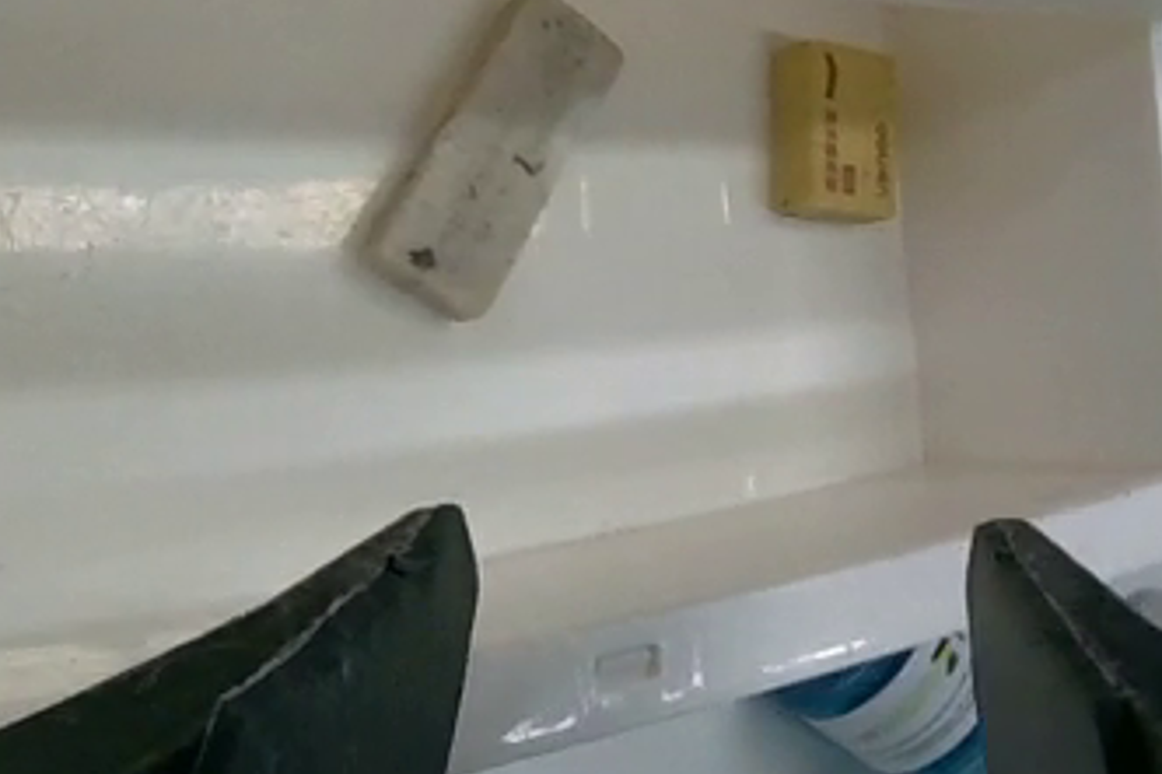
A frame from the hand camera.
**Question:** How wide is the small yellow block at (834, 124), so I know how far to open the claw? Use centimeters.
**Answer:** That'd be about 2.5 cm.

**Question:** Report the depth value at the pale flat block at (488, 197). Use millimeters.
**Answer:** That's 227 mm.

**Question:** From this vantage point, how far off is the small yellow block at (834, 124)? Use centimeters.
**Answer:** Around 26.3 cm.

